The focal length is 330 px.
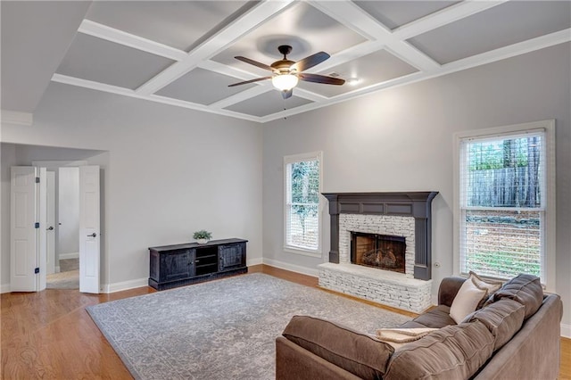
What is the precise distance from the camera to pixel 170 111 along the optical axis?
6.08m

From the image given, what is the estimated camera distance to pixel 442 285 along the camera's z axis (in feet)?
11.3

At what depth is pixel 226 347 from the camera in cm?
336

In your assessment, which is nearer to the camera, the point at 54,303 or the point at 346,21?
the point at 346,21

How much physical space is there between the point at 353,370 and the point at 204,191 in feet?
18.1

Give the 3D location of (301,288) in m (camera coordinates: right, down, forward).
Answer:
(0.26, 1.64, 5.45)

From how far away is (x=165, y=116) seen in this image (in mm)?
6023

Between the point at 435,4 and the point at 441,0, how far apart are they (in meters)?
0.07

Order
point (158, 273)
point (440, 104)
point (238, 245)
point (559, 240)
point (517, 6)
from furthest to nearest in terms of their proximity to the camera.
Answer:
point (238, 245), point (158, 273), point (440, 104), point (559, 240), point (517, 6)

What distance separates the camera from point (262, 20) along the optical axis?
127 inches

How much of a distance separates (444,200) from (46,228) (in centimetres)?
733

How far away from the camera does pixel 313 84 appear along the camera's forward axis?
5168 mm

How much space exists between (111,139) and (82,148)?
44 cm

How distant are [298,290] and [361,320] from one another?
146 centimetres

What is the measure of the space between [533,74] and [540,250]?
205 centimetres

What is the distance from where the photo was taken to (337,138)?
236 inches

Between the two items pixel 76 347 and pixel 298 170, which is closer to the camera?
pixel 76 347

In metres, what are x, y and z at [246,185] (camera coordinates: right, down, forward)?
(-0.87, -0.11, 7.34)

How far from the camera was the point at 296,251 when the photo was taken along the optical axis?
673 cm

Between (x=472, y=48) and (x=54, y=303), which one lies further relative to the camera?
(x=54, y=303)

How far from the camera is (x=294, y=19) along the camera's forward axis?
326 centimetres

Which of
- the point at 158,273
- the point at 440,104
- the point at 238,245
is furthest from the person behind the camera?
the point at 238,245

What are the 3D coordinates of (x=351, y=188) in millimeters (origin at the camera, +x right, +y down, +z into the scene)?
(1172, -24, 5785)
